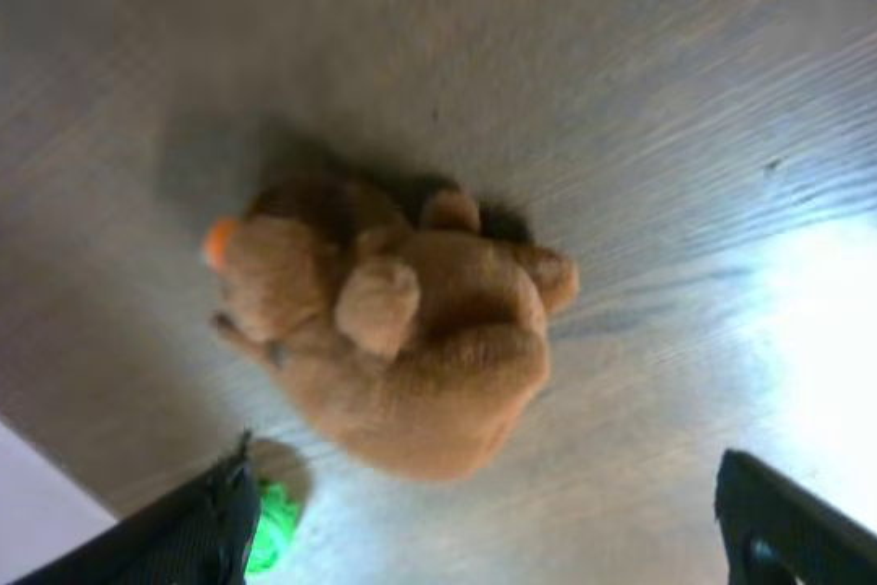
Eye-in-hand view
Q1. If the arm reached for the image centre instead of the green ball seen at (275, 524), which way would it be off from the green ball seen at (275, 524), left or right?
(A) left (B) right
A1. B

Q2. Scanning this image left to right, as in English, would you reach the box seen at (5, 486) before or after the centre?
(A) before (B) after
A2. A

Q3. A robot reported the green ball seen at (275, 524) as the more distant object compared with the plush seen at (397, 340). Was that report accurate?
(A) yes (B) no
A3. A

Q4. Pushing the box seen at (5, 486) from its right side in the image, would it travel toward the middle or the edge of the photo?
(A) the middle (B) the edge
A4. B

